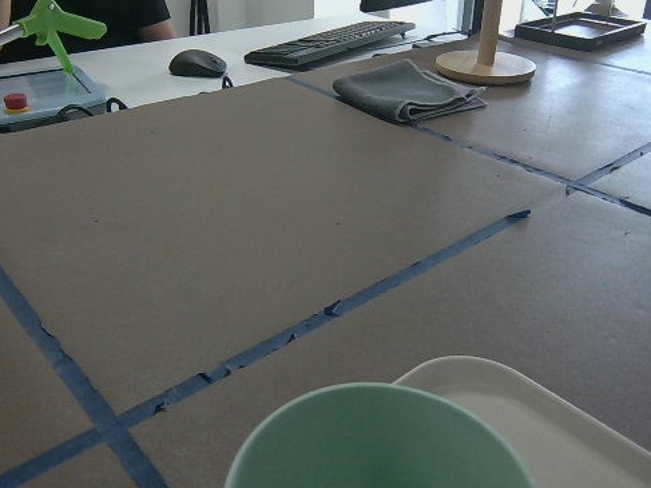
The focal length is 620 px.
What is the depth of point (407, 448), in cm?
19.0
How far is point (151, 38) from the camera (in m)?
1.47
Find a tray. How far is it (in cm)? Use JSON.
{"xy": [592, 476], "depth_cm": 25.0}
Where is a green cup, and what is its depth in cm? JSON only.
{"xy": [354, 453], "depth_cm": 19.1}
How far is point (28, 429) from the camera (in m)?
0.27
